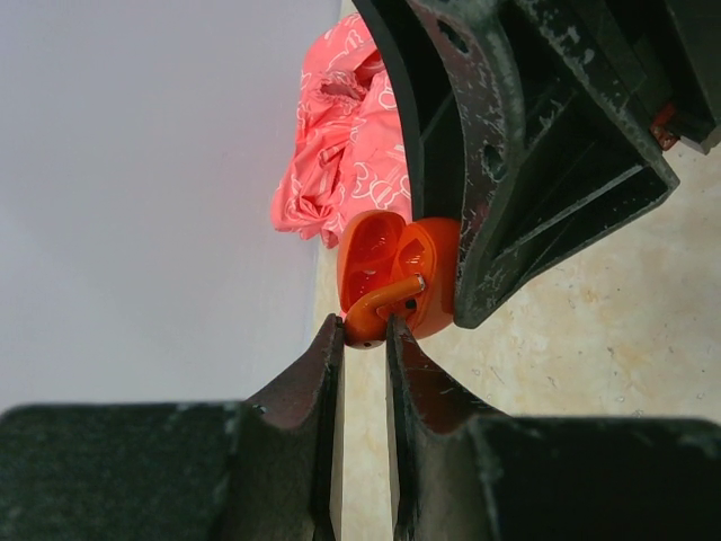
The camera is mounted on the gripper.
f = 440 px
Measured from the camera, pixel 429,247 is 5.4 inches away.
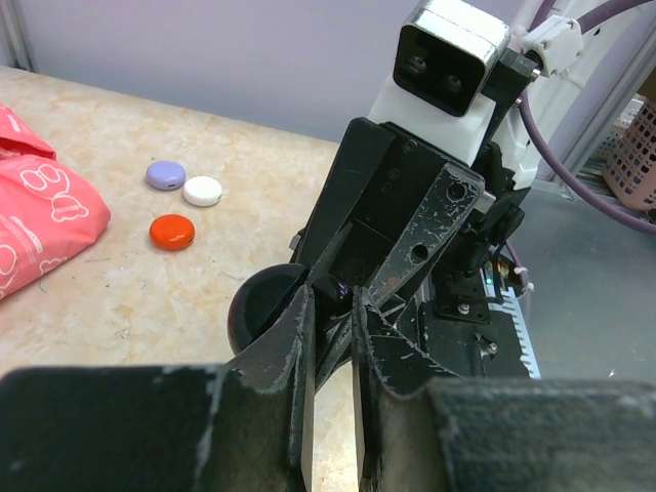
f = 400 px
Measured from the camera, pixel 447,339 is 17.3 inches away.
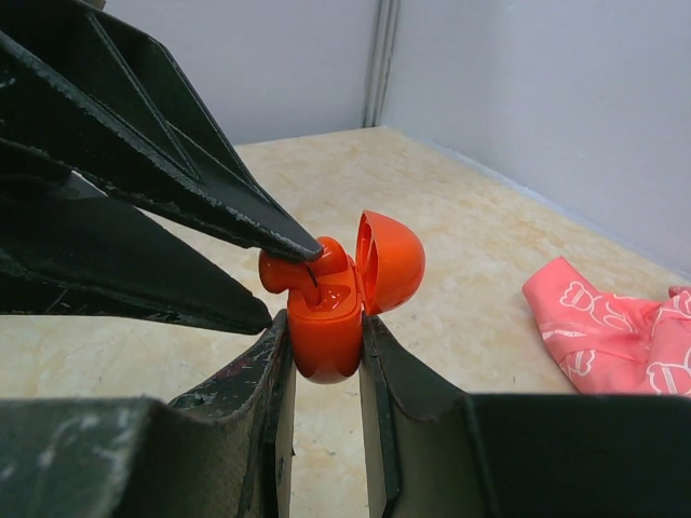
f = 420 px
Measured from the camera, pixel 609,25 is 21.0 inches away.
